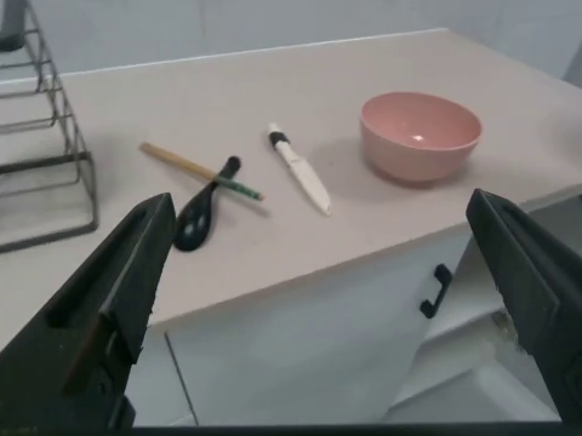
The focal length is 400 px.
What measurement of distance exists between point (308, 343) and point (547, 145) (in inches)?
18.63

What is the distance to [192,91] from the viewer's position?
0.681m

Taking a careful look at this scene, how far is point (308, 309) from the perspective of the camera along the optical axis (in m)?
0.452

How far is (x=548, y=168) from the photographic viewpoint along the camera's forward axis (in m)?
0.550

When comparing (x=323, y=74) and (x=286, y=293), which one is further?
(x=323, y=74)

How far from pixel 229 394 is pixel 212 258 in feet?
0.742

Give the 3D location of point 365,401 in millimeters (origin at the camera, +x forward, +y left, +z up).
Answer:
(841, -160, -396)

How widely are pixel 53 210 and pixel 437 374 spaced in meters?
0.978

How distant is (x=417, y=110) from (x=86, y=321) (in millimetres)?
539

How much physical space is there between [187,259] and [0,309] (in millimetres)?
163

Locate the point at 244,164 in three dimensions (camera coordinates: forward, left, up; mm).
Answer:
(519, 61, 70)

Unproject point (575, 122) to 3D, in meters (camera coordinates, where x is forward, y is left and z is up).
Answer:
(0.674, -0.492, 0.165)

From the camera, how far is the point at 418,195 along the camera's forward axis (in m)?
0.485

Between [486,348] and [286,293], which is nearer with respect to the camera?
[286,293]

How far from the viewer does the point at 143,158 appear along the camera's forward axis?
0.522 metres

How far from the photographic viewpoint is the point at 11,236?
403 millimetres

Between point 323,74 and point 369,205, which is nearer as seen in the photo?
point 369,205

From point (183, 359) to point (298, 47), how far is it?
710 millimetres

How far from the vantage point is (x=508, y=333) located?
102.9 cm

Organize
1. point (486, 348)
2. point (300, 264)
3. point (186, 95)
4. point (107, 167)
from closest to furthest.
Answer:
1. point (300, 264)
2. point (107, 167)
3. point (186, 95)
4. point (486, 348)

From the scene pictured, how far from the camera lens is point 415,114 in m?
0.546

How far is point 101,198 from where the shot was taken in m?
0.456

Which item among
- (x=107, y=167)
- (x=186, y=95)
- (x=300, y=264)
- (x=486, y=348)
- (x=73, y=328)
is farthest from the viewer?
(x=486, y=348)
